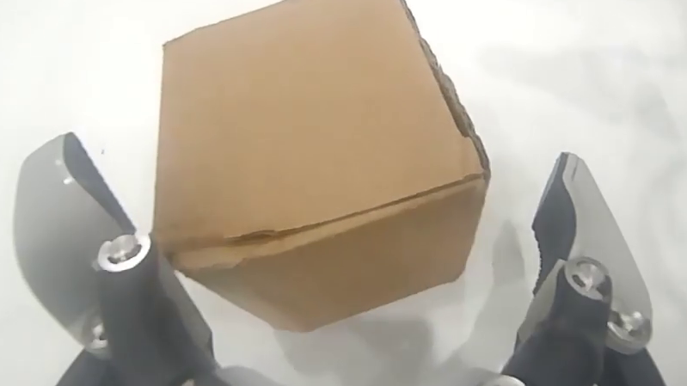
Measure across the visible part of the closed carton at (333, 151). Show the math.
Real size ≈ 8.1 cm
Edge pixels: (154, 213), (463, 107)
Apparent size = √((463 - 154)² + (213 - 107)²) = 327 px
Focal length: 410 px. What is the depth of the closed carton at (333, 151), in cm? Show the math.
Depth = focal length · real size / apparent size = 410 · 8.1 / 327 = 10.2 cm
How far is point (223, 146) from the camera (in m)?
0.11
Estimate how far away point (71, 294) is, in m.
0.07
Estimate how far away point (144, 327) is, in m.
0.07
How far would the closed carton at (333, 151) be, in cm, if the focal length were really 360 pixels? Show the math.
Depth = focal length · real size / apparent size = 360 · 8.1 / 327 = 8.9 cm
